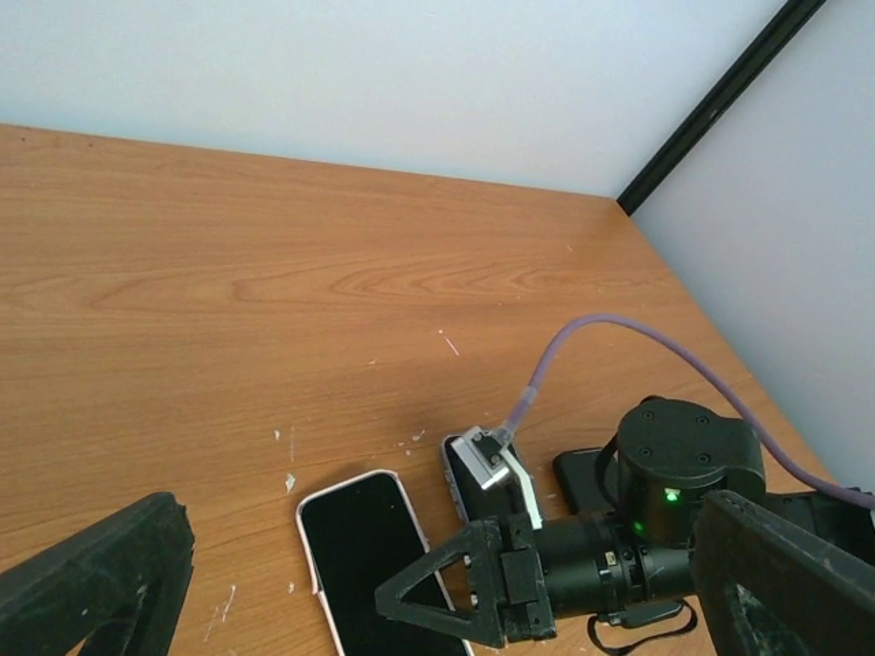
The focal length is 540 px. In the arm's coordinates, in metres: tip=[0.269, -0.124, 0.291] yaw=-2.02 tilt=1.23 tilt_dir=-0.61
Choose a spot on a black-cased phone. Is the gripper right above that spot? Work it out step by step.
Black-cased phone: pixel (360, 529)
Spot straight below the gripper: below the image
Offset right in the image: about 0.065 m
Offset up in the image: about 0.117 m
Image right, in the arm's axes = (cos(yaw), sin(yaw)) = (cos(-2.02), sin(-2.02)) = (-0.434, -0.901)
Image up, in the arm's axes = (-sin(yaw), cos(yaw)) = (0.901, -0.434)
Move = offset right * image right + offset up * image up = 0.065 * (-0.434, -0.901) + 0.117 * (0.901, -0.434) = (0.077, -0.109) m
Goal = tip + move = (0.269, -0.124) + (0.077, -0.109) = (0.346, -0.233) m
Length of the move = sqrt(0.077^2 + (-0.109)^2) = 0.133 m
Lined up (within 0.02 m)? 0.133 >= 0.02, so no
